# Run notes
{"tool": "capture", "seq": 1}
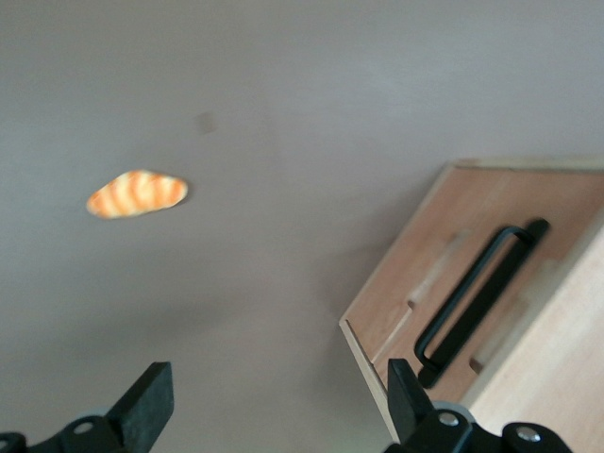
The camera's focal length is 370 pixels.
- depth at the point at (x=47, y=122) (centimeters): 51.9
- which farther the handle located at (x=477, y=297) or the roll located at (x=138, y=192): roll
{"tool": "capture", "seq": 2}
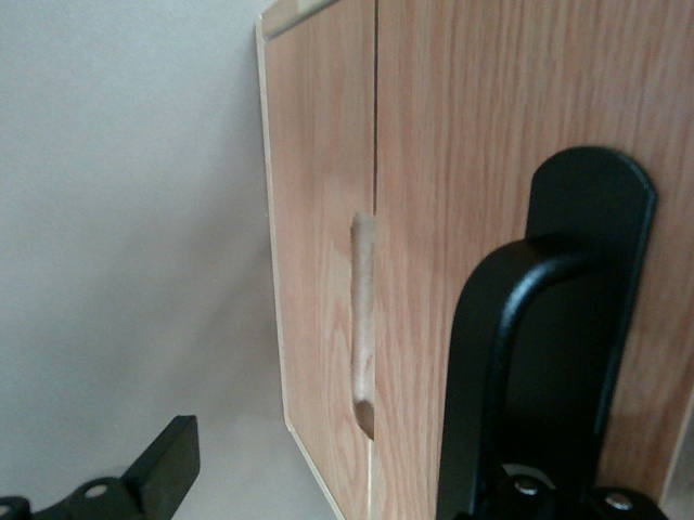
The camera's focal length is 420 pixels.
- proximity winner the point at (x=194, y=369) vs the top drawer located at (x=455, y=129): top drawer located at (x=455, y=129)
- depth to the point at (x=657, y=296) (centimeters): 9.1
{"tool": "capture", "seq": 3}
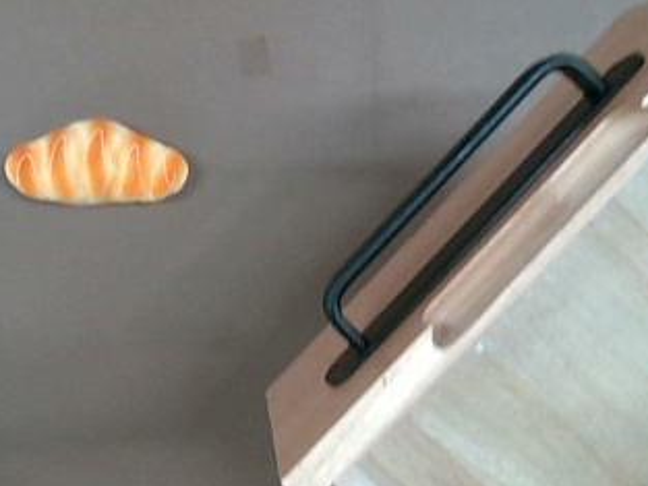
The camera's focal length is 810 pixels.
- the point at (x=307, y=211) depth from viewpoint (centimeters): 63.1
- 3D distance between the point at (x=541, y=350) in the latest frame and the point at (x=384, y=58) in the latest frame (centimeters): 28.1
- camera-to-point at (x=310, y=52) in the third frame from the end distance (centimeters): 54.3
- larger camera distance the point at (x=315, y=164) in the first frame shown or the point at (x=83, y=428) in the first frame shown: point at (x=315, y=164) in the first frame shown
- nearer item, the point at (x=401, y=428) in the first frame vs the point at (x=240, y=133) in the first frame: point at (x=401, y=428) in the first frame
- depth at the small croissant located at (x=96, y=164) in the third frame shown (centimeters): 58.6
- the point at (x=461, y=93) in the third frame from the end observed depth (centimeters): 58.2
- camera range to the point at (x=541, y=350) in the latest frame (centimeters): 44.2
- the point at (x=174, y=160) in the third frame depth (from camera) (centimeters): 60.0
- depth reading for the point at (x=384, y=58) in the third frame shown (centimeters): 62.8
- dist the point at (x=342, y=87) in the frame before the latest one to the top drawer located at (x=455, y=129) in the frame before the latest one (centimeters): 8.2
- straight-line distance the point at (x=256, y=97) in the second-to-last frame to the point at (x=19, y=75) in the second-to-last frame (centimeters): 13.6
